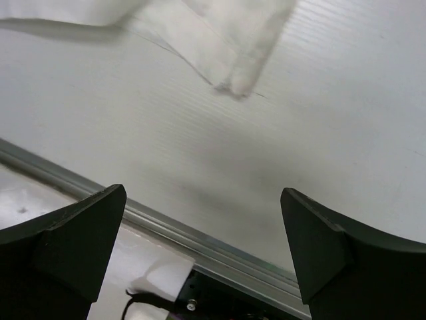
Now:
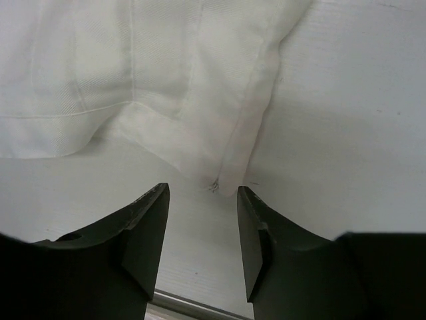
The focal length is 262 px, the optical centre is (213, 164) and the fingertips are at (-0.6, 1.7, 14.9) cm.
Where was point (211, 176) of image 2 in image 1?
[225, 74]
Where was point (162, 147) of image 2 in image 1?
[184, 42]
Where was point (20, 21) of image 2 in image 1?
out of view
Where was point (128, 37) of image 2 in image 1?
out of view
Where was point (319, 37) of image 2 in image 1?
out of view
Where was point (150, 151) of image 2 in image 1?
[171, 45]
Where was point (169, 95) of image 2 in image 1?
out of view
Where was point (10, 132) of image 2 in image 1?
out of view
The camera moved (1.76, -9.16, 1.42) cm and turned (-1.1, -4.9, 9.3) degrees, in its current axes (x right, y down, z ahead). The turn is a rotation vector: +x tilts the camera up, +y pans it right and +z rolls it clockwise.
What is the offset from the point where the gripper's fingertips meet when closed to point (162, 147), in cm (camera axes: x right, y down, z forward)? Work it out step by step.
Match in image 1: (184, 42)
Lens distortion: small
Without the rotation = (184, 42) rotated by (1.1, 4.9, -9.3) degrees = (187, 41)
Disparity in y = 41 − 147 = -106 px
Pixels from centre = 41 − 164 = -123 px
Depth = (focal length × move down − pixels from centre × move ahead) ÷ disparity = (262 × (-9.16) − (-123) × 1.42) ÷ (-106) = (-2399.92 − (-174.66)) ÷ (-106) = -2225.26 ÷ (-106) = 21.0 cm
Right of the camera = (x − centre x) × depth ÷ focal length = (162 − 213) × 21.0 ÷ 262 = -4.1 cm
Down from the camera = (y − centre y) × depth ÷ focal length = (147 − 164) × 21.0 ÷ 262 = -1.4 cm
From the fingertips = (right, down, depth) − fingertips = (-4.1, -1.4, 21.0) − (-0.6, 1.7, 14.9) = (-3.5, -3.1, 6.1) cm
Between the fingers? no
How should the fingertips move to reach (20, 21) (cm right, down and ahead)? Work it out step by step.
Match in image 1: out of view, so can't triangulate
Depth ≈ 18.6 cm
Right of the camera ≈ -13.9 cm
Down from the camera ≈ -10.3 cm
From the fingertips = (right, down, depth) − fingertips = (-13.9, -10.3, 18.6) − (-0.6, 1.7, 14.9) = (-13.3, -12.0, 3.7) cm
Between the fingers? no
